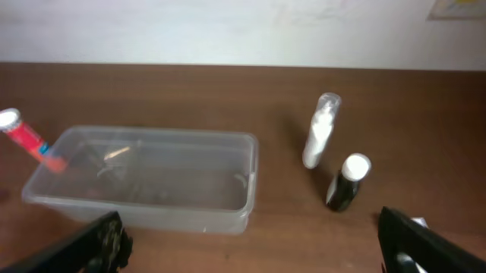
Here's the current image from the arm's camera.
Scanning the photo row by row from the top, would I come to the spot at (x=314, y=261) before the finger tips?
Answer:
No.
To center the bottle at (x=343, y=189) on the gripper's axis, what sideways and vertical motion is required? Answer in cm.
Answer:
To line the gripper up with the bottle at (x=343, y=189) in its own frame, it should move 14.5 cm to the right and 14.4 cm down.
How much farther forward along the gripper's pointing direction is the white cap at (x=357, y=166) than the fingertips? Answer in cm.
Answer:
Roughly 20.7 cm.
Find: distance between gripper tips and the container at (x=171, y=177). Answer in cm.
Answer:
The container at (x=171, y=177) is 38.5 cm away.
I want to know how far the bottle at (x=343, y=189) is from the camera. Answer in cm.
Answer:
Close to 35.0 cm.
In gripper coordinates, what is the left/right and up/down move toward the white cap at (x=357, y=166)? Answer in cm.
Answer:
The sideways and vertical offset from the gripper's axis to the white cap at (x=357, y=166) is 15.2 cm to the right and 10.0 cm down.
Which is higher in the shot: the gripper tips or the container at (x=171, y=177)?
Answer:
In the shot, the container at (x=171, y=177) appears higher than the gripper tips.
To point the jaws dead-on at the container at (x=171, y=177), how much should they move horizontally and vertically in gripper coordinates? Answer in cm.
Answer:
The gripper should go 13.1 cm to the left and 18.8 cm down.
